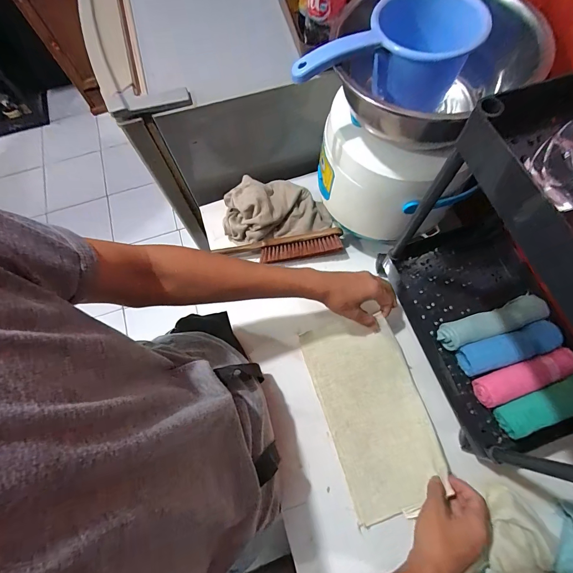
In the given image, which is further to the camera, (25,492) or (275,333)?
(275,333)

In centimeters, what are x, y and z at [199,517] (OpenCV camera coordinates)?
(-7.0, 18.7, 26.3)

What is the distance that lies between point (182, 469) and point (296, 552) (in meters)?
0.313

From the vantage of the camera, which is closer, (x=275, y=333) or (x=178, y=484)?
(x=178, y=484)

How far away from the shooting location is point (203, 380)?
0.361 metres

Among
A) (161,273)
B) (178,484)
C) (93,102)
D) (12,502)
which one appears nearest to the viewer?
(12,502)

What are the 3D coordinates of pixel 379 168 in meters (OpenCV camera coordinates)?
(0.128, -0.161, 0.443)

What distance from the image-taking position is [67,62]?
5.124 ft

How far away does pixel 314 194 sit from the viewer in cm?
65.3

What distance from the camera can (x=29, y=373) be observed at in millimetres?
178

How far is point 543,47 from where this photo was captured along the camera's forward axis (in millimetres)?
342

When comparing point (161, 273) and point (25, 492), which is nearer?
point (25, 492)

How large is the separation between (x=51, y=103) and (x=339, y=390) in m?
2.153

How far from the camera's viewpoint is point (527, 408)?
17.34 inches

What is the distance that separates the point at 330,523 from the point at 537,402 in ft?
1.094

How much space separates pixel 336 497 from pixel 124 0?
1.236 metres

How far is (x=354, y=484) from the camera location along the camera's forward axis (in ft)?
1.547

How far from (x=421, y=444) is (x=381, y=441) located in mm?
56

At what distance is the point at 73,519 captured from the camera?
0.167 m

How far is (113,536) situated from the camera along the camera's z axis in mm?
183

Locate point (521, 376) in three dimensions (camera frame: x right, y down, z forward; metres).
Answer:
(0.327, 0.126, 0.452)

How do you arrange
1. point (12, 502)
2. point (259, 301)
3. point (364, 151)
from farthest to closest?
point (259, 301), point (364, 151), point (12, 502)

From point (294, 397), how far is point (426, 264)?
1.026ft
